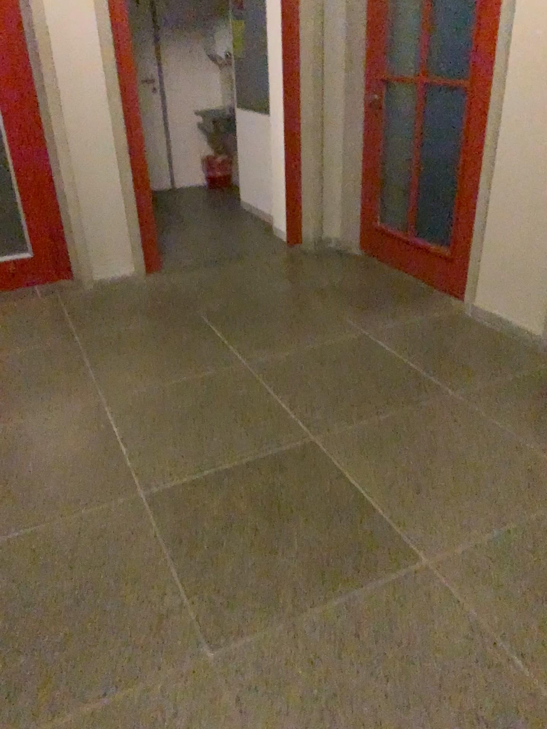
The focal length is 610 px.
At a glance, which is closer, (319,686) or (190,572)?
(319,686)

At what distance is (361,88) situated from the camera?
3.91 meters

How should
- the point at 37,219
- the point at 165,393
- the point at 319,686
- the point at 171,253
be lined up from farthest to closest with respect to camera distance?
the point at 171,253
the point at 37,219
the point at 165,393
the point at 319,686

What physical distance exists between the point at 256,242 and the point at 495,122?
2019mm

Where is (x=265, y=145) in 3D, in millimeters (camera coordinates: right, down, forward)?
(-55, -1574, 4520)

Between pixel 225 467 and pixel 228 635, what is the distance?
0.70 metres

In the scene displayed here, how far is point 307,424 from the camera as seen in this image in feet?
7.92

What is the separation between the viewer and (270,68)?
4086 millimetres

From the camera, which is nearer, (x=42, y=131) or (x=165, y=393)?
(x=165, y=393)

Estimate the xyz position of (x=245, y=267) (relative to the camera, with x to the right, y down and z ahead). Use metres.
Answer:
(-0.18, -0.59, 4.01)

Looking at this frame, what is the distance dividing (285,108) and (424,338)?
2.00 metres

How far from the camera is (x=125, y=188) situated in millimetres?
3697

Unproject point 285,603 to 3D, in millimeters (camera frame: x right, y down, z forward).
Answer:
(34, 674, 1655)

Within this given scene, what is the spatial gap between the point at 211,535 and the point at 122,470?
0.49 meters

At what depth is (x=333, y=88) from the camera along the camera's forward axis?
4.00m

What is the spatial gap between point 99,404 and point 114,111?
1.84 metres

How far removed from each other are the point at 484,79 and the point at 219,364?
187cm

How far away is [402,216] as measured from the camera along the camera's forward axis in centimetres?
379

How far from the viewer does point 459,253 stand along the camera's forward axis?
329cm

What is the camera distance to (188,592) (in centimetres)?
170

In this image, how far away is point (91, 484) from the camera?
7.00 ft

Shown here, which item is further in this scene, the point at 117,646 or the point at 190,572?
the point at 190,572

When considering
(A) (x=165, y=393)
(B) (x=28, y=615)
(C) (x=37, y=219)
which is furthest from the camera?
(C) (x=37, y=219)
